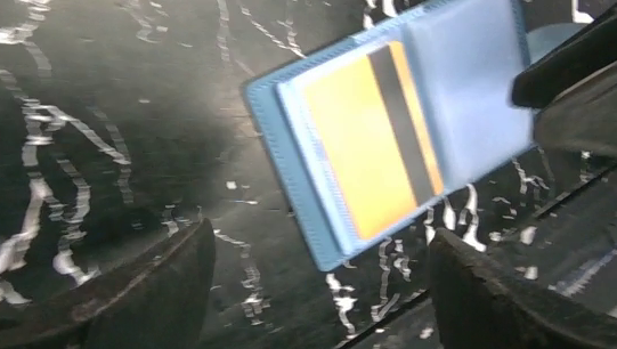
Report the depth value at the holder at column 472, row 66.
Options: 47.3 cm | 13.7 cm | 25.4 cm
25.4 cm
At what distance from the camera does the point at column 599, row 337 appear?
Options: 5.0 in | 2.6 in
2.6 in
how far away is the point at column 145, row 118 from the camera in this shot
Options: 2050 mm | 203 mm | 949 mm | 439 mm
203 mm
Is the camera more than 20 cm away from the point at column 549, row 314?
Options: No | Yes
No
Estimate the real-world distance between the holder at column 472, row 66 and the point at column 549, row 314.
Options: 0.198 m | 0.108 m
0.198 m
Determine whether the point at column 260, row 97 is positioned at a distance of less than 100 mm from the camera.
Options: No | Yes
No
